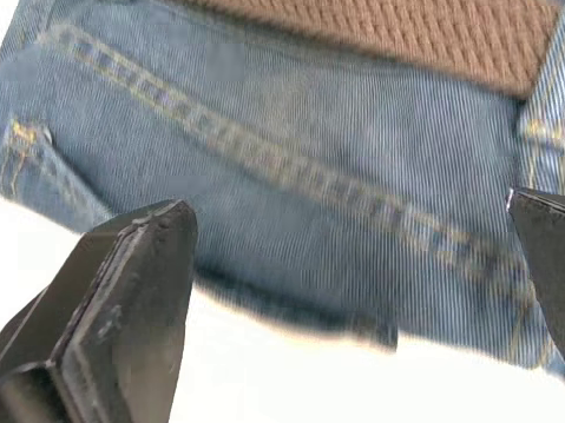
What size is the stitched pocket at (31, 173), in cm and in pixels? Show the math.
Real size: about 3.5 cm
Edge pixels: (3, 136), (76, 230)
Size in pixels = sqrt((76 - 3)^2 + (230 - 136)^2) = 119 px
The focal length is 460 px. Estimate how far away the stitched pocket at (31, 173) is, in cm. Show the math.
Distance from the camera = focal length * real size / size in pixels = 460 * 3.5 / 119 = 13.5 cm
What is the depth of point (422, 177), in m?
0.115
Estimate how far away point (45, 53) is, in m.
0.140
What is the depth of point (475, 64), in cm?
11.5
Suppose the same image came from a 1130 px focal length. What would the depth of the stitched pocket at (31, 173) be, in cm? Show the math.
Distance from the camera = focal length * real size / size in pixels = 1130 * 3.5 / 119 = 33.2 cm
